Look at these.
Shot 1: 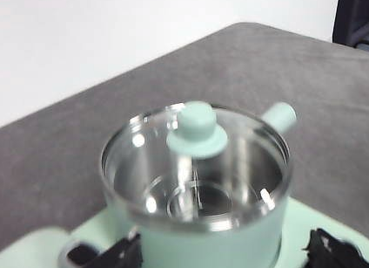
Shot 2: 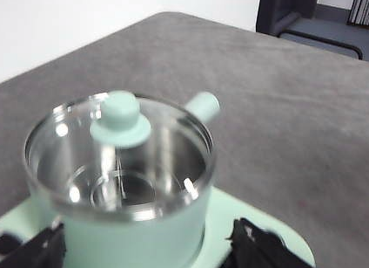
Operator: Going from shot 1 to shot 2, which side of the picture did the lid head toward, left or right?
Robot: Left.
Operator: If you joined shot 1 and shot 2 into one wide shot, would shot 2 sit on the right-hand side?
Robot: Yes.
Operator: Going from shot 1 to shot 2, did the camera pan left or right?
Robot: Right.
